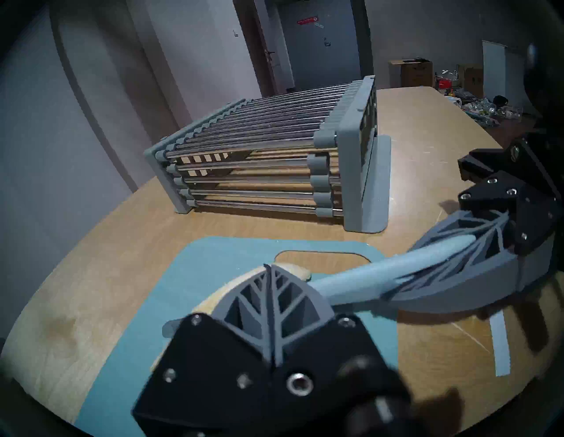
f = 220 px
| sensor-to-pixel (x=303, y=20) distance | 4.06 m |
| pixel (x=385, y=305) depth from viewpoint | 0.12 m |
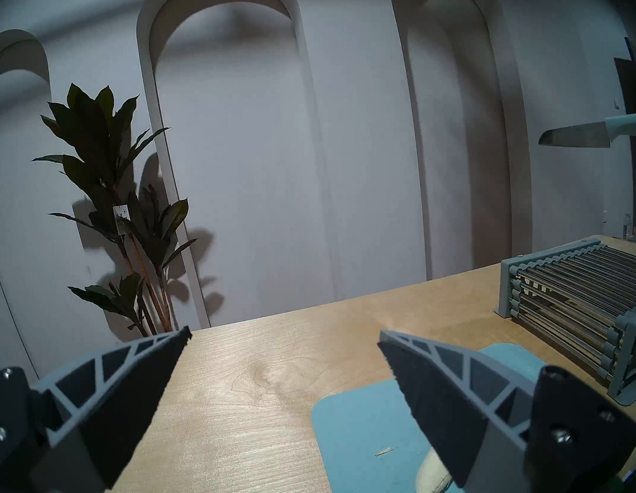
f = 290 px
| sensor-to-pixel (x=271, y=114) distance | 1.53 m |
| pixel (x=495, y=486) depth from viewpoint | 0.05 m |
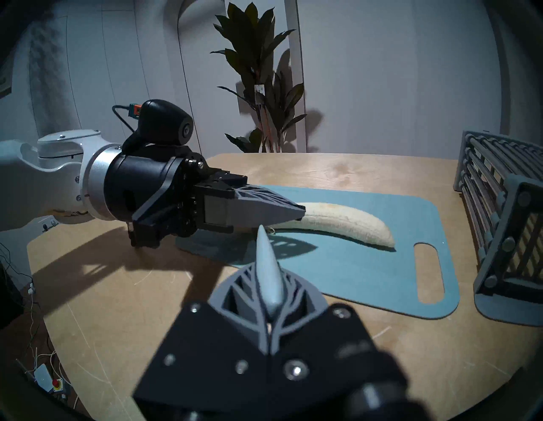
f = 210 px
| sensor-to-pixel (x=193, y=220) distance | 0.18 m |
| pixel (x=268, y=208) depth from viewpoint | 0.17 m |
